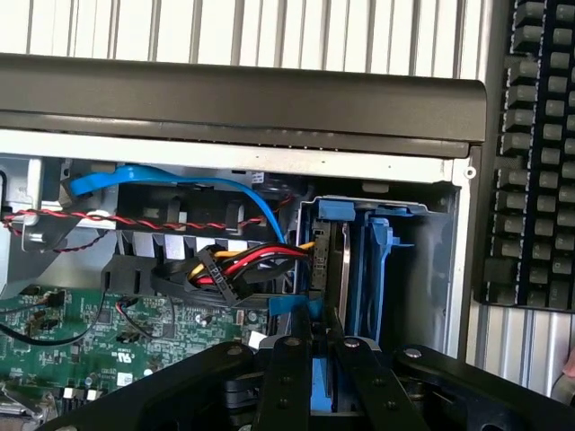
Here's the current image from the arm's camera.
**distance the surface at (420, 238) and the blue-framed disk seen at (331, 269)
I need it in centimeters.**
roughly 5.8 cm

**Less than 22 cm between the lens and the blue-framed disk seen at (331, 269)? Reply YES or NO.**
YES

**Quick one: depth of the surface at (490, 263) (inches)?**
It's roughly 11.6 in from the lens.

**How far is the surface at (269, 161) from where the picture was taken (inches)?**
Looks like 5.9 in.

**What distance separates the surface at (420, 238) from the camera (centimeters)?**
Maybe 19.2 cm.

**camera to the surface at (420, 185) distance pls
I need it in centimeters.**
Somewhere near 15.6 cm.

